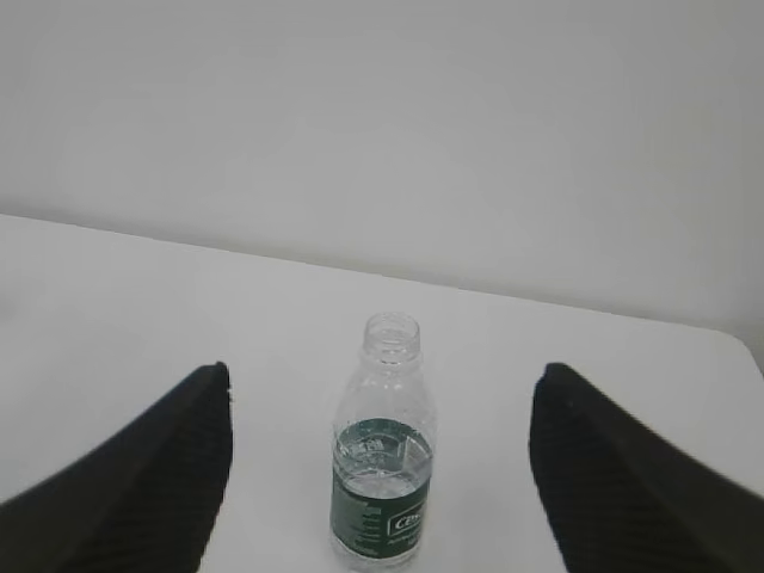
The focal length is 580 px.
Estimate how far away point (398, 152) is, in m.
0.57
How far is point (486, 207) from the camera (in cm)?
59.0
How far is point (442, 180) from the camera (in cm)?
58.2
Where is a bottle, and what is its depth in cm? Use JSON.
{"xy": [386, 418], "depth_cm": 31.8}
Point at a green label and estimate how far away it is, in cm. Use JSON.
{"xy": [377, 528], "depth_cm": 33.7}
